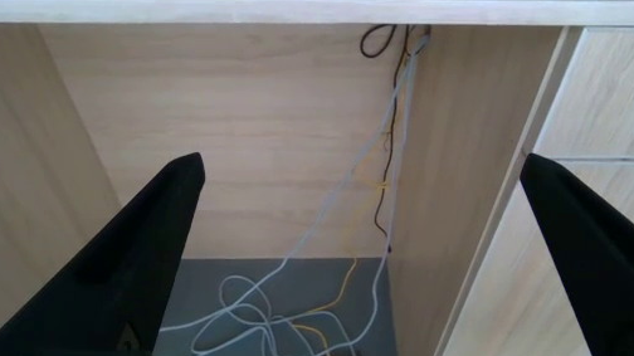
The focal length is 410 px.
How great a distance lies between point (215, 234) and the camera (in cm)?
121.2

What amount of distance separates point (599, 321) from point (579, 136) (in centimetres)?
34.7

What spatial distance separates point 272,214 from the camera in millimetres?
1151

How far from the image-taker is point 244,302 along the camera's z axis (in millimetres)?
1169

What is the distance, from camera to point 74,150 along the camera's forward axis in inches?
36.85

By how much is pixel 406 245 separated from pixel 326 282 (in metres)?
0.34

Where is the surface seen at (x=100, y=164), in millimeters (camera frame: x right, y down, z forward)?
(-520, -33, 1026)

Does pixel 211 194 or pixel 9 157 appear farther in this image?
pixel 211 194

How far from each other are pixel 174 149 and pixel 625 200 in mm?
893

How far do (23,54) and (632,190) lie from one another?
0.97 metres

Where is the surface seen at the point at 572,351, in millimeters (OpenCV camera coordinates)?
(423, 287, 667)

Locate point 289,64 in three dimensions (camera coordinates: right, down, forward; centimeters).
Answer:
(-5.5, -23.3, 86.4)

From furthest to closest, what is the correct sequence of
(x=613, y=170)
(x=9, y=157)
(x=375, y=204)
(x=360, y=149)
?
(x=375, y=204), (x=360, y=149), (x=9, y=157), (x=613, y=170)

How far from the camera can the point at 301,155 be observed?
1014mm

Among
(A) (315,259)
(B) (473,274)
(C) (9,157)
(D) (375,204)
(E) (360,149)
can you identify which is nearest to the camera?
(B) (473,274)

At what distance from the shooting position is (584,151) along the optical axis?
39.0 cm

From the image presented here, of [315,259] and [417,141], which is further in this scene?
[315,259]

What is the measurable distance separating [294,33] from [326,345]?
0.77 meters

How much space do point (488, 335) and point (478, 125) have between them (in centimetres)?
33.7

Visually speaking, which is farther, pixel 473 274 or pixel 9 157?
pixel 9 157

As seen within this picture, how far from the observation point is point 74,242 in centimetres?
95.1

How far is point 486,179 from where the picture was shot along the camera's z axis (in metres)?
0.49

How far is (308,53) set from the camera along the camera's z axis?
0.85m
